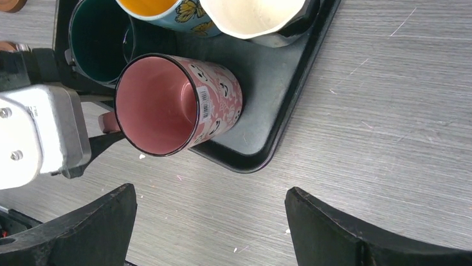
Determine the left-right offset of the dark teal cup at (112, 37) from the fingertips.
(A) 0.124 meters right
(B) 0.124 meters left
B

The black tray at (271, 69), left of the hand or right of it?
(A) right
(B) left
A

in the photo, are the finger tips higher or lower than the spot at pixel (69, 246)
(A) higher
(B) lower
A

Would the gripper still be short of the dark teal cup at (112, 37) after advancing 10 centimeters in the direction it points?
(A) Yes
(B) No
A

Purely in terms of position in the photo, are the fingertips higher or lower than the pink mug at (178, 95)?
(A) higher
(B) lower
B

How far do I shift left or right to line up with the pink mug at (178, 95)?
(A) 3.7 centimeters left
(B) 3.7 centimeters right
A

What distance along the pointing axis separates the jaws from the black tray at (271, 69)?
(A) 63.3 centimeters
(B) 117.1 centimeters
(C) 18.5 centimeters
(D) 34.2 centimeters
C

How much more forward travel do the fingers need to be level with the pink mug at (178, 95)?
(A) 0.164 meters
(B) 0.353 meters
A

